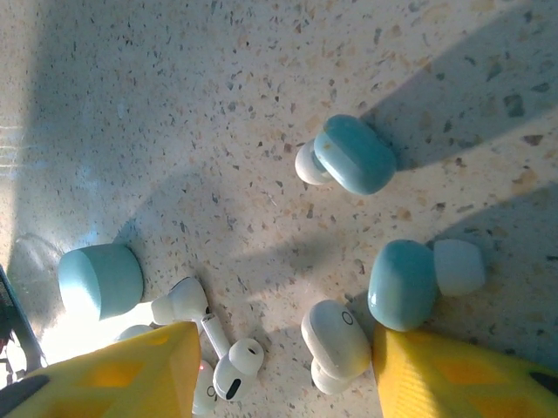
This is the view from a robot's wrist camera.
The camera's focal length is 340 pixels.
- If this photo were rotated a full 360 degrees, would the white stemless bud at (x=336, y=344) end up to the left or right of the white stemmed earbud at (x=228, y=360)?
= right
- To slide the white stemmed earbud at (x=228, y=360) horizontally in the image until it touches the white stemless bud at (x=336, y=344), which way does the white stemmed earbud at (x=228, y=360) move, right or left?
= right
